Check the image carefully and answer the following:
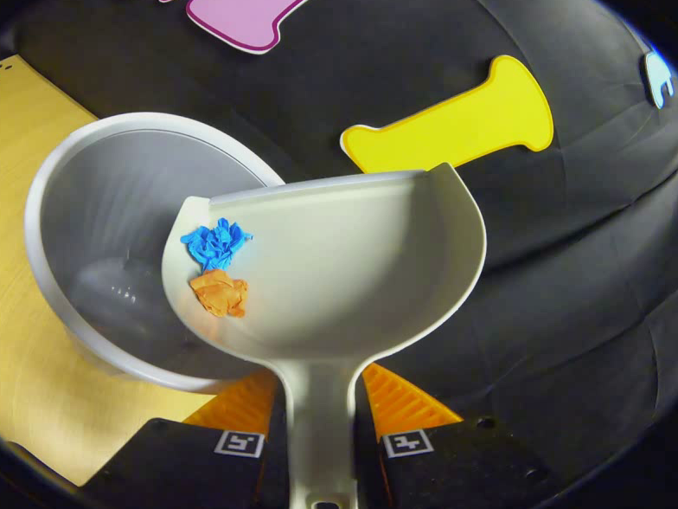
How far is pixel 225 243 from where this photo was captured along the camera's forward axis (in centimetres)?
18.8

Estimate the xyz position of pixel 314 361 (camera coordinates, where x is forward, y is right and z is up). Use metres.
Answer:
(0.126, -0.011, -0.059)

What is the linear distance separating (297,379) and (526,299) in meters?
0.487

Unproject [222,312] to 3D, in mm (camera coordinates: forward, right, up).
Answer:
(164, -74, -43)

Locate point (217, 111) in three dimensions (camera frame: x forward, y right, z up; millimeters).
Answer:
(294, -158, 214)

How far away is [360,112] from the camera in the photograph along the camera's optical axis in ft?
0.973

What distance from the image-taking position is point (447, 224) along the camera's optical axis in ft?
0.570

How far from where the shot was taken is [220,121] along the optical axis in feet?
1.011

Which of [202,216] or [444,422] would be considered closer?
[444,422]

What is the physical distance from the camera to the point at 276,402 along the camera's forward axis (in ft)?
0.331

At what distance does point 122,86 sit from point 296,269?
0.401m

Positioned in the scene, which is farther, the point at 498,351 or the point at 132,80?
the point at 498,351

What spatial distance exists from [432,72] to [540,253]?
0.394 metres

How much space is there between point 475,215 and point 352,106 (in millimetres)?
232

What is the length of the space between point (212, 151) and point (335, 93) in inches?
6.76

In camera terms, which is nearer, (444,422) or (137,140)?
(444,422)

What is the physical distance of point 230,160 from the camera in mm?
217

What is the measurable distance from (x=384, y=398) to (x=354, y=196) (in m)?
0.147

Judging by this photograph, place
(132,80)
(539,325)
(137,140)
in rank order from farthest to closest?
1. (539,325)
2. (132,80)
3. (137,140)

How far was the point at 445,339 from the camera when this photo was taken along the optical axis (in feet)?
1.668

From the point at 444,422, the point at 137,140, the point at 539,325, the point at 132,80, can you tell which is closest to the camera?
the point at 444,422

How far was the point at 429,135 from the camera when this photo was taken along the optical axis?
30.4cm

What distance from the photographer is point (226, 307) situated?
167 millimetres
